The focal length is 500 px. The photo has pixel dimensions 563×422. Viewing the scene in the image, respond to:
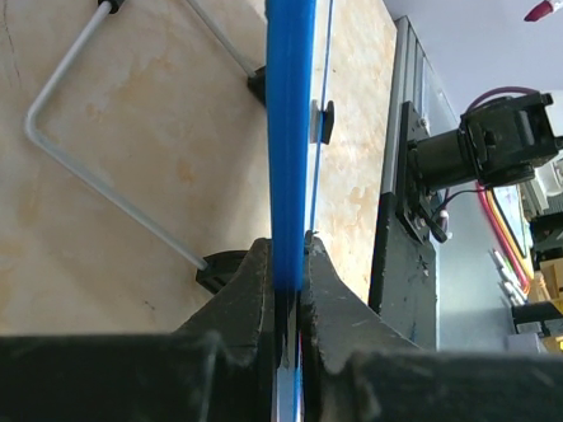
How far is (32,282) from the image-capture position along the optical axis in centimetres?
18.0

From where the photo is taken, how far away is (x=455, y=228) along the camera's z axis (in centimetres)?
68.4

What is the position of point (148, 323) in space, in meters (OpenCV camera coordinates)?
(-0.058, 0.049, 0.220)

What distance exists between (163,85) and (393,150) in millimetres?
341

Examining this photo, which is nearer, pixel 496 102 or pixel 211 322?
pixel 211 322

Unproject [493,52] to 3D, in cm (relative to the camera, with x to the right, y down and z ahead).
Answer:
(34.1, -25.4, 77.8)

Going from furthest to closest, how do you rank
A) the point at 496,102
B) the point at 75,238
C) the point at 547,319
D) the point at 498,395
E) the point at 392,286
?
the point at 547,319 > the point at 496,102 > the point at 392,286 > the point at 75,238 > the point at 498,395

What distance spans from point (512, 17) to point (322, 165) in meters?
0.522

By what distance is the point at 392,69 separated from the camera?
0.638 m

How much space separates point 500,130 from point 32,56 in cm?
43.5

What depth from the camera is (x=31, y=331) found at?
0.176 m

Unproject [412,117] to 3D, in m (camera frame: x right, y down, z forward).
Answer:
(0.163, -0.117, 0.613)

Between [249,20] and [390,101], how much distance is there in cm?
30.9

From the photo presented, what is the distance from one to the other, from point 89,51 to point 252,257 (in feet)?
0.504

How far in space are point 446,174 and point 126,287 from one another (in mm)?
421

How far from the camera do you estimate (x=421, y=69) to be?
29.27 inches

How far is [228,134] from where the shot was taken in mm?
301

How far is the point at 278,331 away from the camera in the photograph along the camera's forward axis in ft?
0.325

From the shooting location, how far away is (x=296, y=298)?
100 mm

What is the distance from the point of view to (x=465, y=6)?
0.728 meters

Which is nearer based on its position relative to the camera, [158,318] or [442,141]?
[158,318]

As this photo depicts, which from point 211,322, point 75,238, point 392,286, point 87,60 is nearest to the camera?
point 211,322

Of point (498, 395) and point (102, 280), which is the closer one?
point (498, 395)
